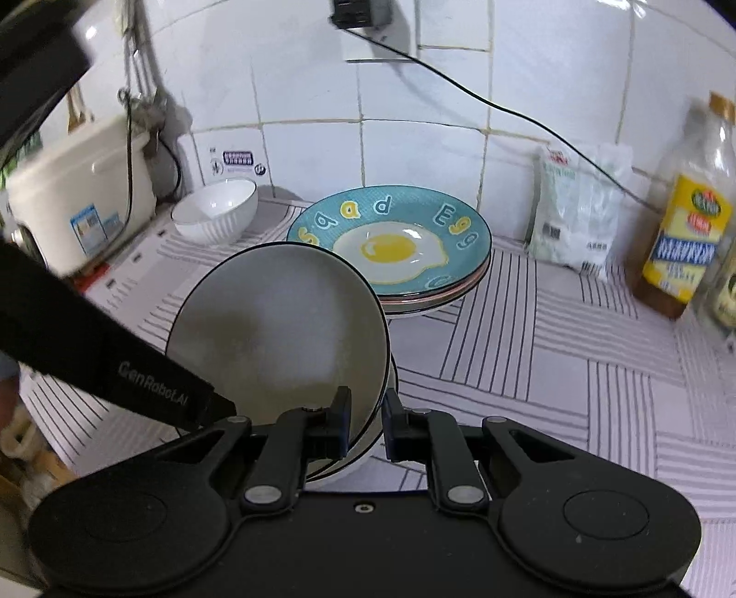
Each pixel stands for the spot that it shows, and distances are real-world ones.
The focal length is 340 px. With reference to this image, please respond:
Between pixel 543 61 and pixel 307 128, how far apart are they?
0.973 feet

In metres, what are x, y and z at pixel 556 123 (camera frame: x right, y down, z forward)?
(0.203, -0.203, 0.275)

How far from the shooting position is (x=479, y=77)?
27.6 centimetres

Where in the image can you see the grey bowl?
(275, 331)

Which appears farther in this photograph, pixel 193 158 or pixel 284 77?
pixel 193 158

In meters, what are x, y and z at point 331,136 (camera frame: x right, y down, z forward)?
(-0.041, -0.227, 0.389)

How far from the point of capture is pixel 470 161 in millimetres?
350

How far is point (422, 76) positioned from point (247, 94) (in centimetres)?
24.1

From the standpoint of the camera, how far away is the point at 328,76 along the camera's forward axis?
33.1cm

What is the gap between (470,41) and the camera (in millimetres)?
250

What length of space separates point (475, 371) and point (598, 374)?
11.6 cm

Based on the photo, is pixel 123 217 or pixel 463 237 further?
pixel 123 217

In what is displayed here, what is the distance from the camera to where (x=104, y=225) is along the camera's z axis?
1.263ft

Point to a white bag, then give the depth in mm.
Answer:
[579,207], 281 mm

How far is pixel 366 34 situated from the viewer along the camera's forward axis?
0.898ft

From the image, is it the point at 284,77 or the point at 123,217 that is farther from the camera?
the point at 123,217

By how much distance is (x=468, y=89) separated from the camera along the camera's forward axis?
29.0 centimetres

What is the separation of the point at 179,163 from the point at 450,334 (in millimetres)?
538

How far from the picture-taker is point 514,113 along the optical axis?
0.29 m

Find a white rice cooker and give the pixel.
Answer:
(77, 197)

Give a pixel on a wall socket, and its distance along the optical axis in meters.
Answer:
[395,42], 0.273 meters
